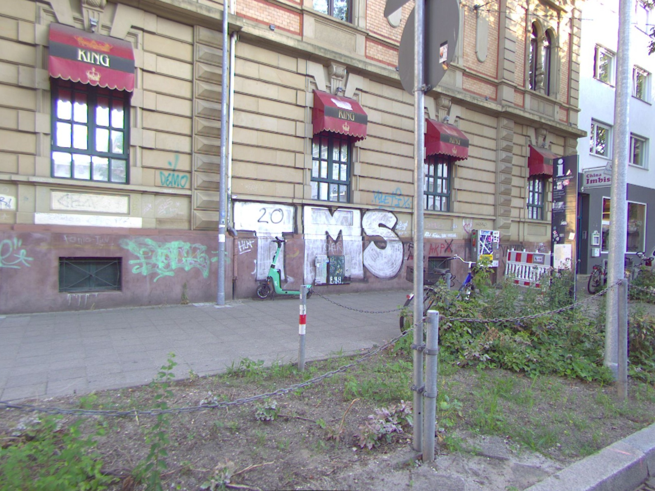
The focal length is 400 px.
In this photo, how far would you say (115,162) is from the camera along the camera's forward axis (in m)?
6.78

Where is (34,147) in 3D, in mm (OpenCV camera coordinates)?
(-4505, -1453, 6046)

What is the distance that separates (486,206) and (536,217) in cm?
249

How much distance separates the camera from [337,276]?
9.12 m

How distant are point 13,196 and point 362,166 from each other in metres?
6.74

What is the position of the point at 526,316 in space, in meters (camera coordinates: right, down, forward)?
(2.48, 0.86, 5.12)

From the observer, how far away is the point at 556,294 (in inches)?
235

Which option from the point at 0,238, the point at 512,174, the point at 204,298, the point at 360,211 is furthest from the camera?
the point at 512,174

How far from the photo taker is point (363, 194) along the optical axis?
969 centimetres

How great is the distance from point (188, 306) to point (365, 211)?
15.5 ft

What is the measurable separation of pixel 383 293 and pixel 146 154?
220 inches

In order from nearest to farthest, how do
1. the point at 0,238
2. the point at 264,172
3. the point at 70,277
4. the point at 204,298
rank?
1. the point at 0,238
2. the point at 70,277
3. the point at 204,298
4. the point at 264,172

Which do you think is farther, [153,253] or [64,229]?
[153,253]

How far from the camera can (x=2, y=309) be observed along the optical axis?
18.8ft

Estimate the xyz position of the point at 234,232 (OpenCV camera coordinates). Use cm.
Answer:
(-183, -24, 786)

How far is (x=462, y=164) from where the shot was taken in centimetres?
1181

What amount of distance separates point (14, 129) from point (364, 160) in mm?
6748

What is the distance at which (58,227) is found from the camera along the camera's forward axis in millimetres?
6117

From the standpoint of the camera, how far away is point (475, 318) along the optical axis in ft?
17.8

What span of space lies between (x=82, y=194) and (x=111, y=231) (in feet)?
2.37

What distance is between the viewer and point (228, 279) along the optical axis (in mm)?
7707

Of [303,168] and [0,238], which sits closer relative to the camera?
[0,238]

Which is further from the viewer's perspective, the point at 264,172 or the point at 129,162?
the point at 264,172
